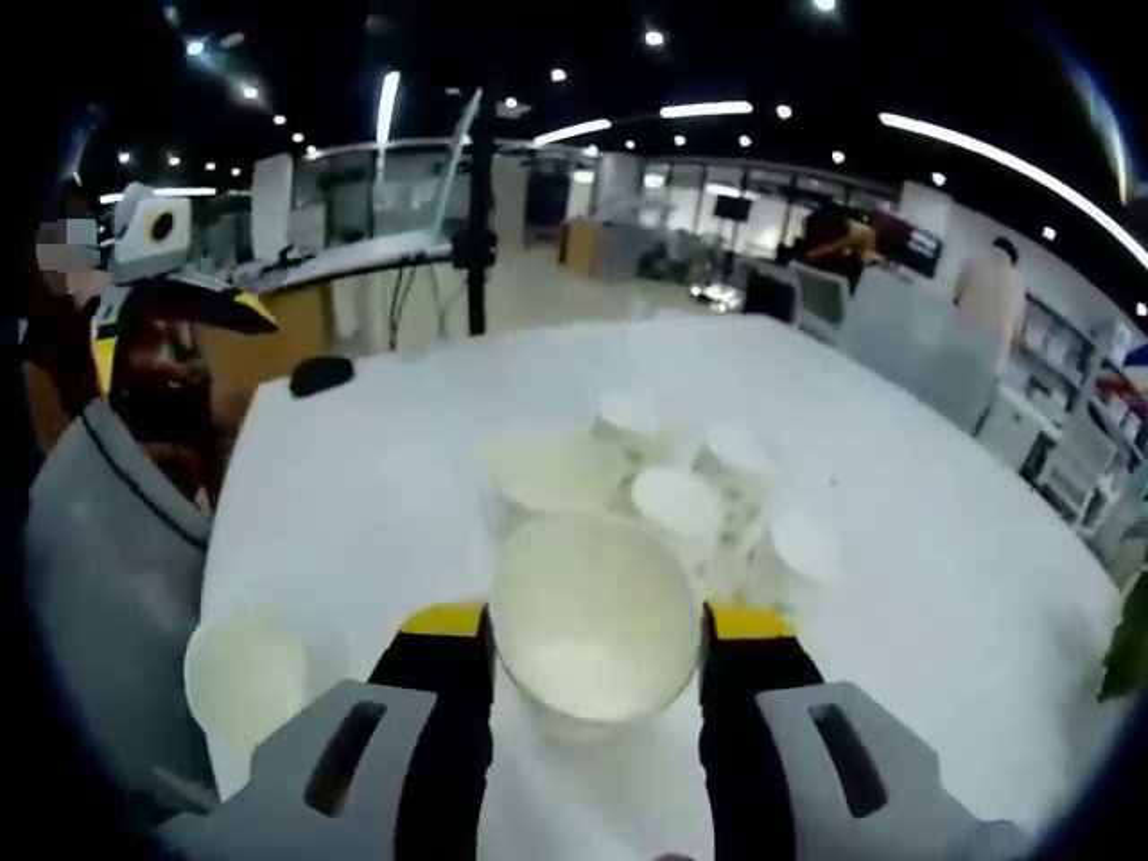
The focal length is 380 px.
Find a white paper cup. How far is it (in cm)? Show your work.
Pixel: (547, 470)
Opposite edges: (495, 484), (621, 453)
Size in the image = √((621 − 495)² + (484 − 453)²) = 130 px
Actual size ≈ 7.6 cm
Depth = focal length × actual size ÷ size in the image = 380 × 7.6 ÷ 130 = 22.2 cm
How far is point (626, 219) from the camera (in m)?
4.92
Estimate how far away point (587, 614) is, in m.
0.11
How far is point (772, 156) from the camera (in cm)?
384.2
